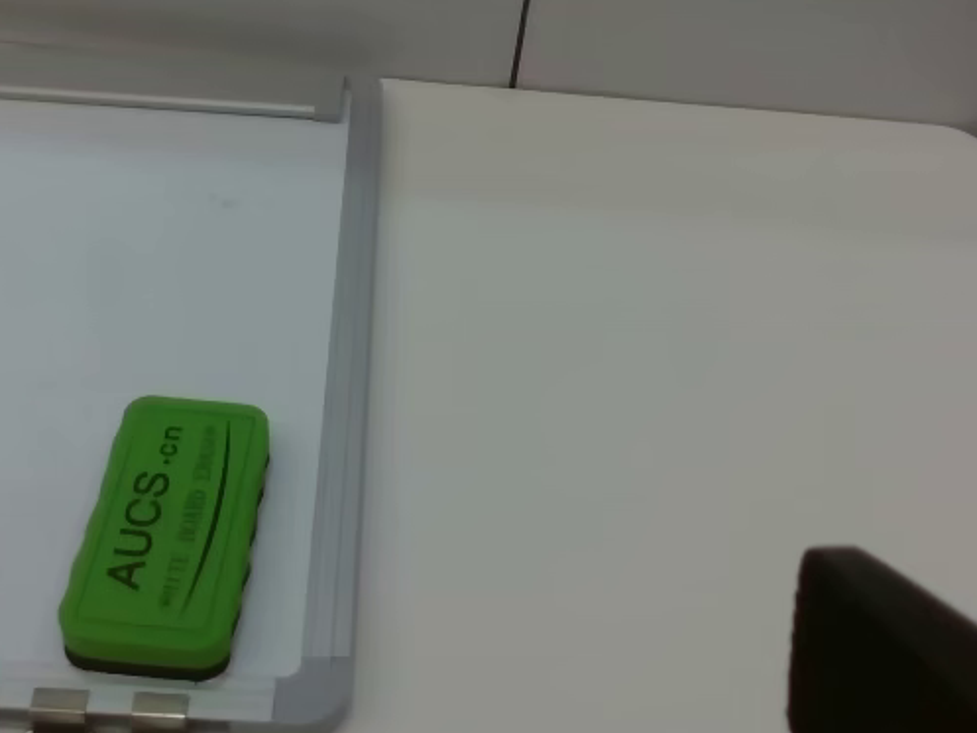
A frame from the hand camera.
Planning a pinch grasp on the green eraser: how wide is it (mm)? Number only.
59

What distance is the green eraser from the camera at (mm)? Number only.
425

